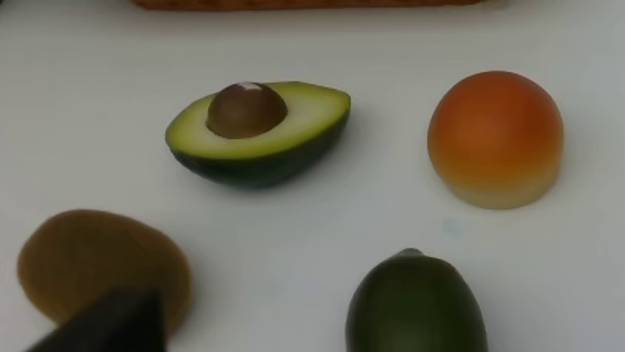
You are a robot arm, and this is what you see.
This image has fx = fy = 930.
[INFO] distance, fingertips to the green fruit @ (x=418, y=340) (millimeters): 240
